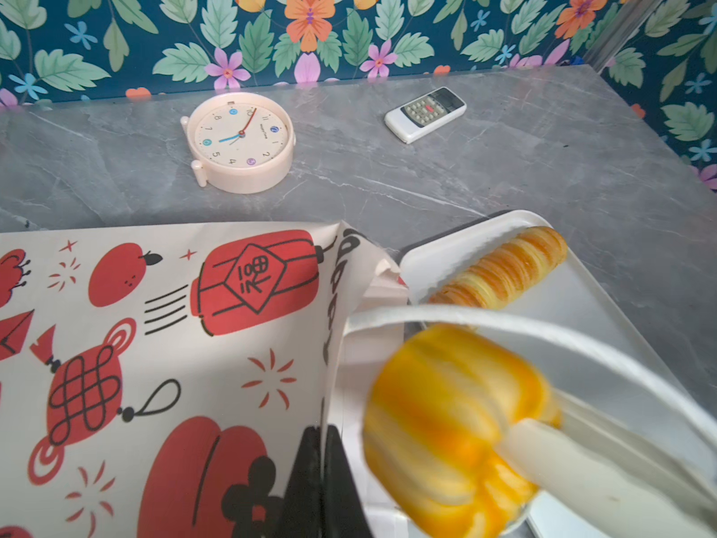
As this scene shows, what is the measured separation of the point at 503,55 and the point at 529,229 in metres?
0.395

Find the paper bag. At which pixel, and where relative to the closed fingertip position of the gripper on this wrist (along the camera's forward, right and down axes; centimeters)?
[143, 326], offset (8.2, -12.4, -1.8)

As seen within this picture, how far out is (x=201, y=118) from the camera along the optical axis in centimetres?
34.5

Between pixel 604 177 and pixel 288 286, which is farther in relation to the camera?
pixel 604 177

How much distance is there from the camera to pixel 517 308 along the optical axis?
35.2cm

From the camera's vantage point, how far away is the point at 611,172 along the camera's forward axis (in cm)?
50.0

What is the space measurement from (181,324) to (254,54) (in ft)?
1.352

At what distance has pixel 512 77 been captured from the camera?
1.881 ft

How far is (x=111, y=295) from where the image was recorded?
0.190m

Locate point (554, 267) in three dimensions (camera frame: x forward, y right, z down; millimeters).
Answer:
(371, 220, -1)

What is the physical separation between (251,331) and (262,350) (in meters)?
0.014

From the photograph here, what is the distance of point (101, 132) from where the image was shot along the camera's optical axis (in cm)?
34.4

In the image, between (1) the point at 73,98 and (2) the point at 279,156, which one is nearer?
(2) the point at 279,156

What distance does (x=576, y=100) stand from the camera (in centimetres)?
57.6

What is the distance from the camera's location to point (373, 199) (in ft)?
1.258

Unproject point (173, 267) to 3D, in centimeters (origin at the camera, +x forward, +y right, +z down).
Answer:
(19.8, -13.1, -0.1)

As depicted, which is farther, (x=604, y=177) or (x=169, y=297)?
(x=604, y=177)

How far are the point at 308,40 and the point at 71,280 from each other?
1.390 ft

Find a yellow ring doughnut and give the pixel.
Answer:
(445, 429)
